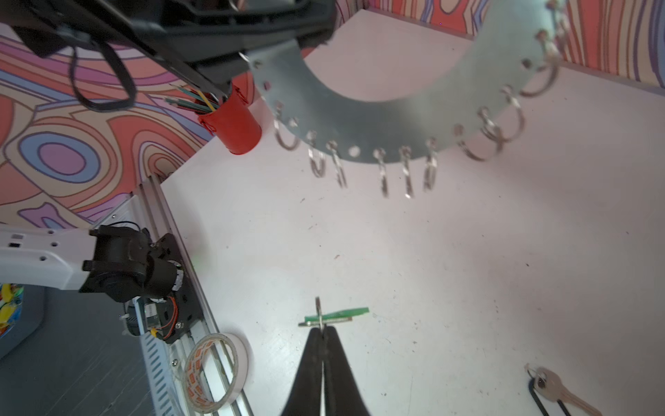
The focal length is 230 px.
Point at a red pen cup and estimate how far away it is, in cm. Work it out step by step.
Location: (229, 122)
Opposite edges: (219, 106), (253, 147)
Size in pixels = √((253 − 219)² + (147 − 106)²) = 53 px
Actual size ≈ 10.8 cm
Distance = focal length × actual size ÷ size in pixels = 230 × 10.8 ÷ 53 = 46.9 cm
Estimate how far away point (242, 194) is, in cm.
48.6
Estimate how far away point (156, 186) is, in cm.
57.8
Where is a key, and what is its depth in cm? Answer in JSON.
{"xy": [548, 386], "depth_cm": 24.1}
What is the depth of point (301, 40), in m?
0.118
